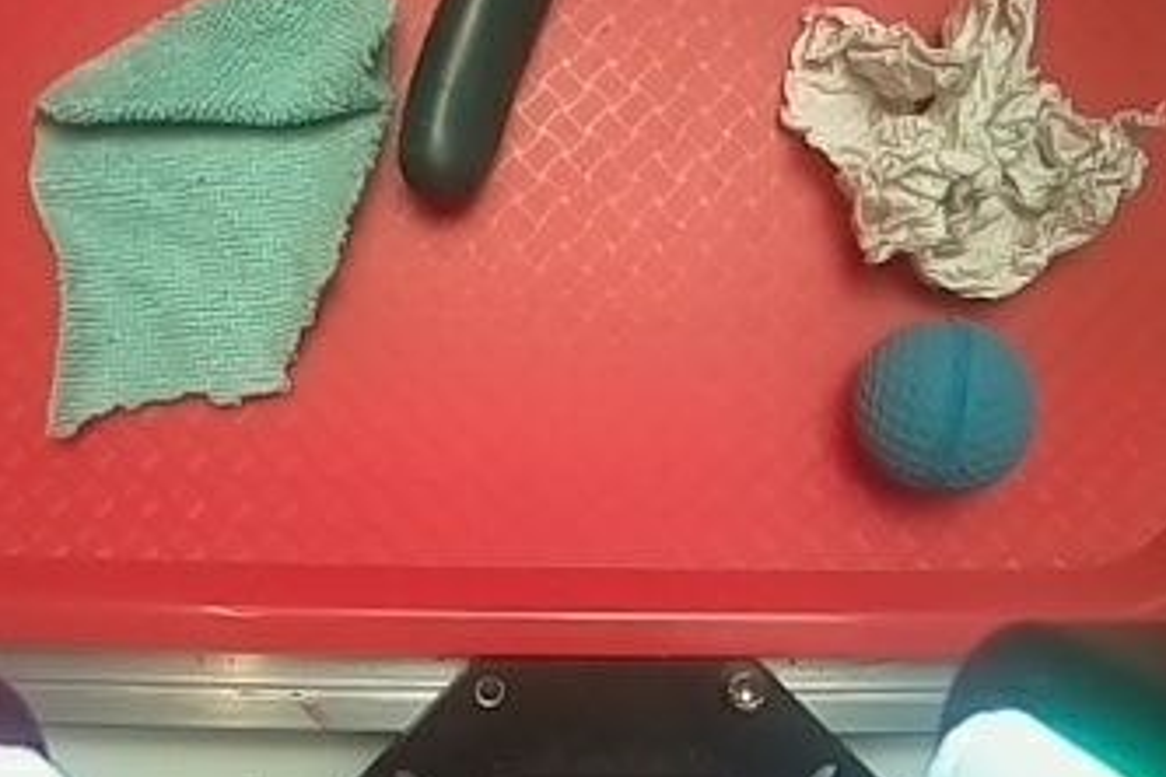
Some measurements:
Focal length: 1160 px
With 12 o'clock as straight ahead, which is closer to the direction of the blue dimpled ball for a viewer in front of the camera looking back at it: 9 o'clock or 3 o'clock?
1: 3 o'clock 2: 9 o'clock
2
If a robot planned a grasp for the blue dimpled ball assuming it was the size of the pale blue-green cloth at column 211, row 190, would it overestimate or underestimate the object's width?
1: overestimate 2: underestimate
1
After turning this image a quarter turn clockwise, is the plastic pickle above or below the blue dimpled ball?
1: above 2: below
1
